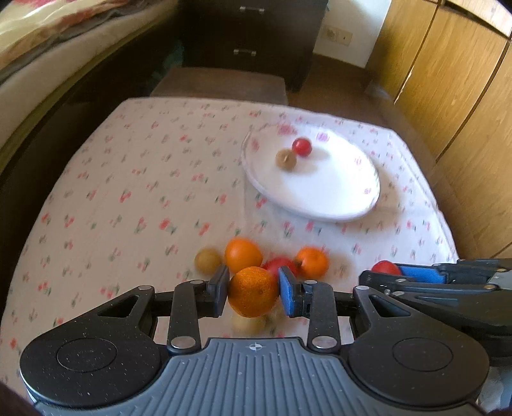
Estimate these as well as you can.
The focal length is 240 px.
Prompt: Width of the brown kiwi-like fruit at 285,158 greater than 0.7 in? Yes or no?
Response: yes

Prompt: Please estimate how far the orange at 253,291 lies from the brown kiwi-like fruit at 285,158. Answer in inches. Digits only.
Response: 8.0

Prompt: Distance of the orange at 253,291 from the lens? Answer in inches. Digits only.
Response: 5.3

